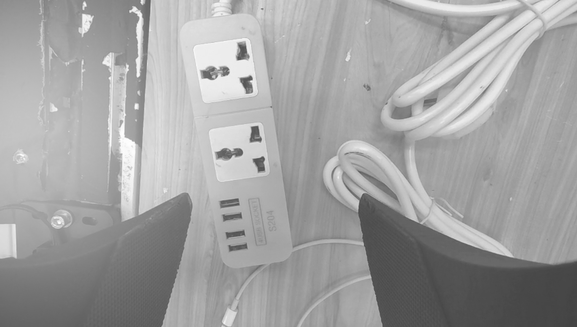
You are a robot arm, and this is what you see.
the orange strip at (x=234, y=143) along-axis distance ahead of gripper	4 cm.
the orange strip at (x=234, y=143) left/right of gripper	Left.
